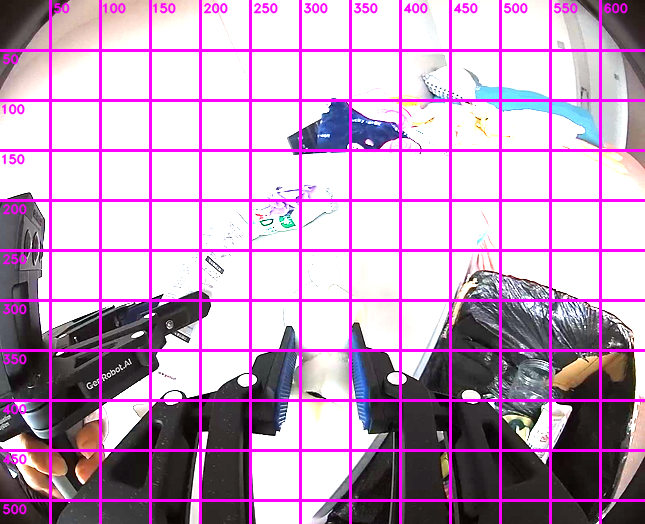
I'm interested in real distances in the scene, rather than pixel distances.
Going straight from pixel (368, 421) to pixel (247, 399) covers 38 mm.
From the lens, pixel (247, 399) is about 69 mm away.
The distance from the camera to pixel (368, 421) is 65 mm.
